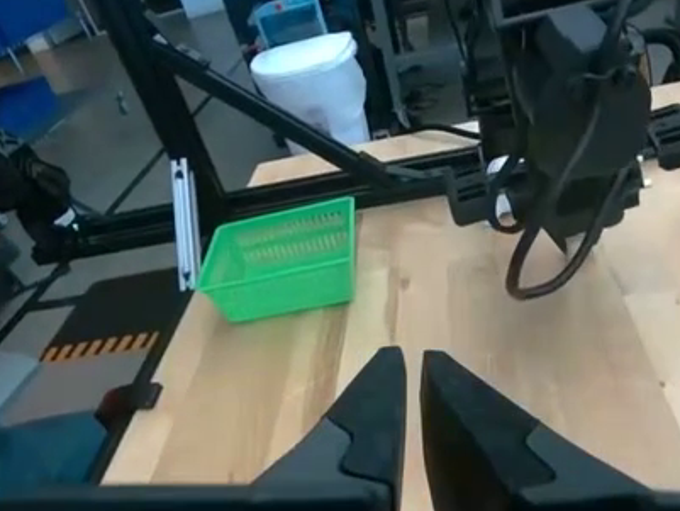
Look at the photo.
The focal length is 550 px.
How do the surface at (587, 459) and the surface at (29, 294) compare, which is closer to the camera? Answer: surface at (587, 459)
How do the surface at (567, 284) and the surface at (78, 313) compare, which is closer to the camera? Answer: surface at (567, 284)
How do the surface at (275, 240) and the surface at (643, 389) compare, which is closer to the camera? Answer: surface at (643, 389)
